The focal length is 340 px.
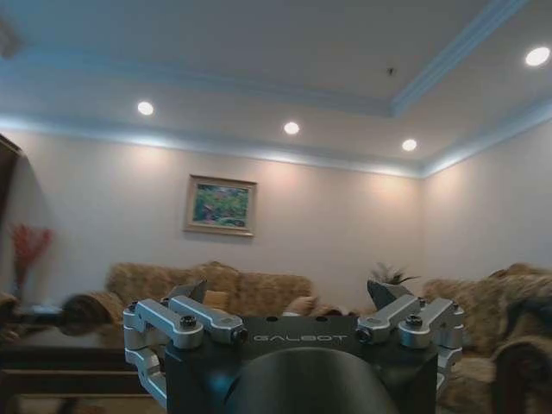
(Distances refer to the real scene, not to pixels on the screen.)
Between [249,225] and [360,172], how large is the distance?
5.356 feet

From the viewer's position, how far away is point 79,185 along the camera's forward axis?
12.228 feet

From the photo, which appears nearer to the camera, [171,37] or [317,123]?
[171,37]

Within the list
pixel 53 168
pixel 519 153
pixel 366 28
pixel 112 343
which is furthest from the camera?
pixel 53 168

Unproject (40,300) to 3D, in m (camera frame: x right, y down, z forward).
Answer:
(-2.338, 0.926, 3.370)

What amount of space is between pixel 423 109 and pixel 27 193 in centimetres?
420.9

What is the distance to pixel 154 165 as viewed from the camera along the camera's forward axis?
3940 mm

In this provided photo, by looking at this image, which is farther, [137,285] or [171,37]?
[137,285]

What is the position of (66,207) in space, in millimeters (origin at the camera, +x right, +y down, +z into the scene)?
(-2235, -16, 3651)

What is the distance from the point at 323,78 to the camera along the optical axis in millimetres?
3099

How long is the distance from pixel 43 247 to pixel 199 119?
2.112m

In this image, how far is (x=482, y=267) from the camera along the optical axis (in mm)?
3391

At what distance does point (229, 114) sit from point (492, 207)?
286.1cm

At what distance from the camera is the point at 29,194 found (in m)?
3.606

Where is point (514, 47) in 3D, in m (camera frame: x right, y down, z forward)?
(1.732, -1.152, 2.391)

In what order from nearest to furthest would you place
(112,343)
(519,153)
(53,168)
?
(112,343) → (519,153) → (53,168)

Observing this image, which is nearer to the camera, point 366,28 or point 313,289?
point 366,28

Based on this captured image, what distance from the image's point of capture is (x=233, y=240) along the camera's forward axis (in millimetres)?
3920

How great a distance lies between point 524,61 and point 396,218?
88.59 inches

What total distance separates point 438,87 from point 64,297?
4082 millimetres

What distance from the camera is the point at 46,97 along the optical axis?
3454mm

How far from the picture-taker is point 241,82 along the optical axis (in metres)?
3.184

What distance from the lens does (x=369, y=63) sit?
9.347ft
